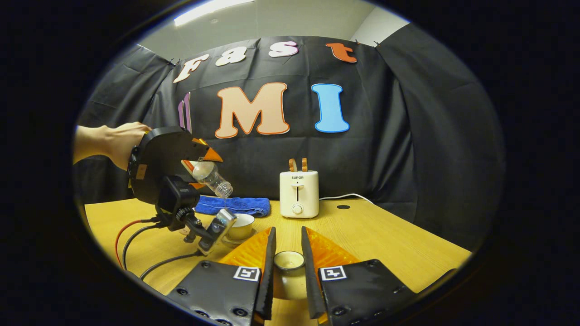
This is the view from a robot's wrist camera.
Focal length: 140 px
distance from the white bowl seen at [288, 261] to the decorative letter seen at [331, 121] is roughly 66.7 centimeters
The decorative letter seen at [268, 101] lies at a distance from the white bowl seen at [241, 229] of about 64.9 centimeters.
